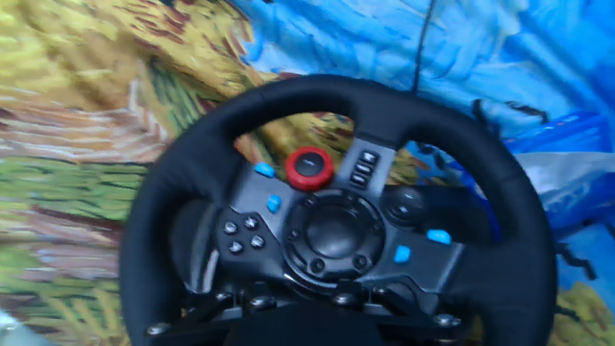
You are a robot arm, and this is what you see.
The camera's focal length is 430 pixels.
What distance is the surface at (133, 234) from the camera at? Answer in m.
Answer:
0.270 meters or so.
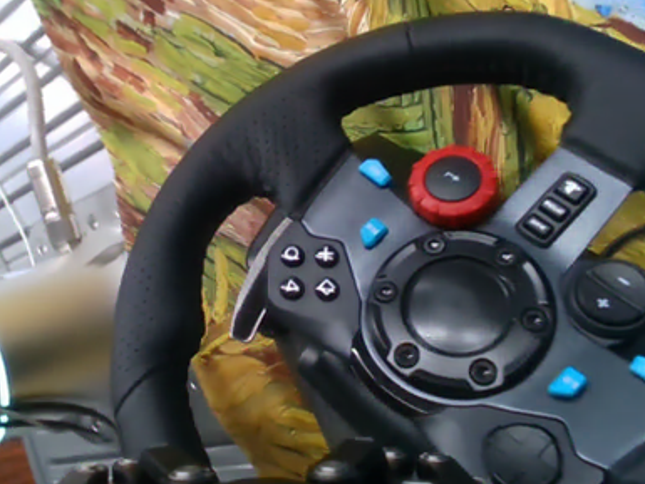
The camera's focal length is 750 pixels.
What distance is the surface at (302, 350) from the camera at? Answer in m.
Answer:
0.362 meters or so.
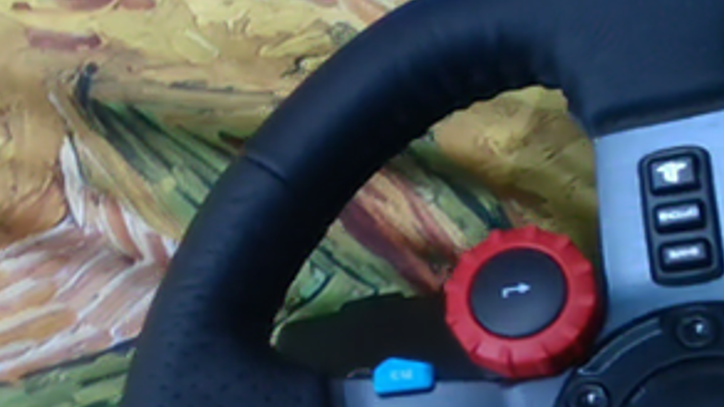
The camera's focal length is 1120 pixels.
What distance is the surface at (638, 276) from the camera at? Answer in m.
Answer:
0.256 meters or so.
